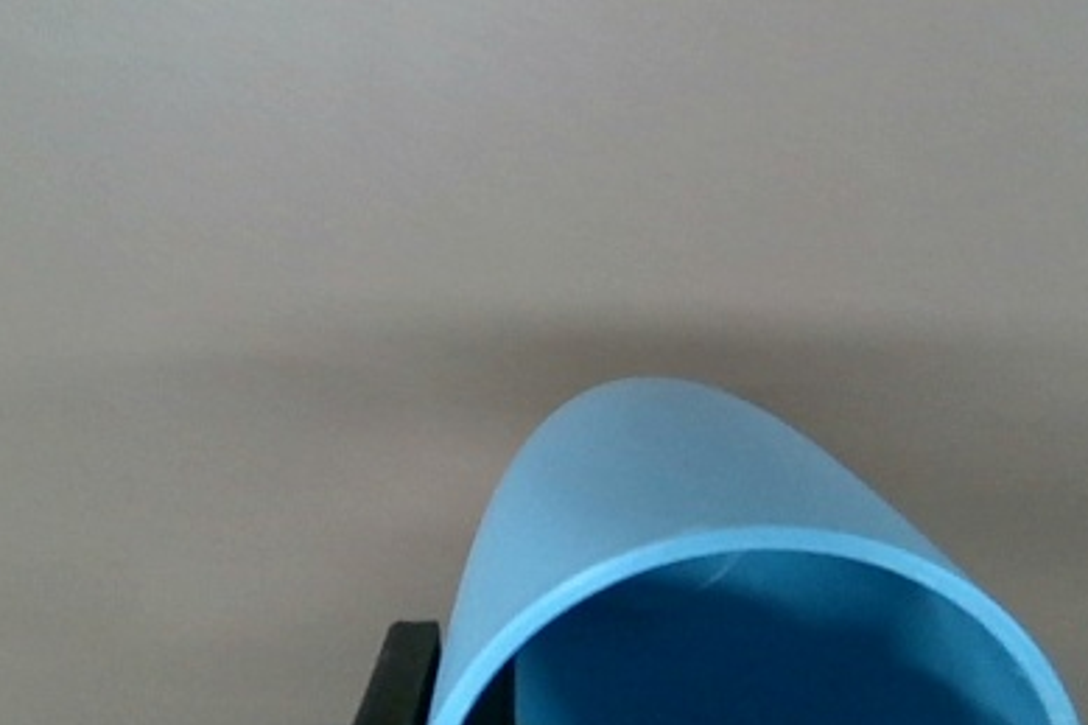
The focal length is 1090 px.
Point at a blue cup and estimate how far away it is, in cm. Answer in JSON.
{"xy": [706, 600], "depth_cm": 24.1}
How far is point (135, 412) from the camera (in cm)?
33.1
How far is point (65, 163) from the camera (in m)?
0.316
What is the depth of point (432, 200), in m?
0.318
